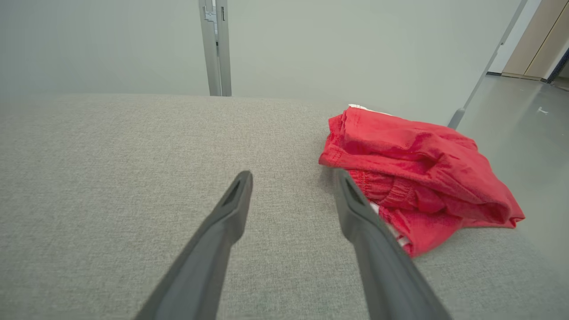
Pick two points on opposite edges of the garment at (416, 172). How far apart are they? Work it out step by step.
Physical size ≈ 18.6 cm
Edges: (352, 107), (470, 227)
Apparent size = sqrt((470 - 352)^2 + (227 - 107)^2) = 168 px
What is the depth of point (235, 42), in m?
0.665
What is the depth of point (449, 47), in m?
0.748
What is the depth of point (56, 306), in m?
0.137
